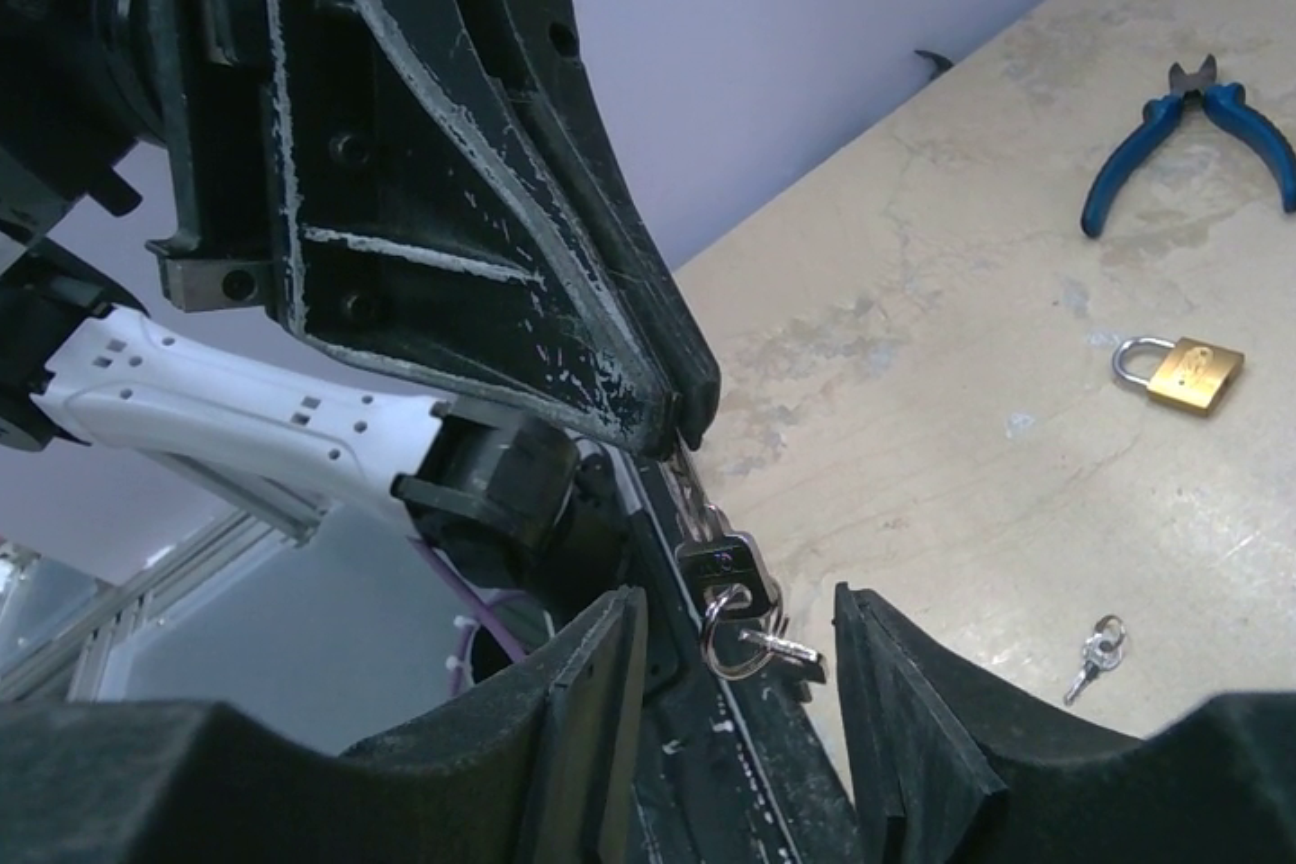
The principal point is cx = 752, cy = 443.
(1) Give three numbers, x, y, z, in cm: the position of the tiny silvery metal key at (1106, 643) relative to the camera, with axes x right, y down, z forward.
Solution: 15.6, 8.8, 34.2
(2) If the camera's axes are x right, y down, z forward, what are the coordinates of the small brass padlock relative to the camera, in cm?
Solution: 22.0, -3.6, 38.5
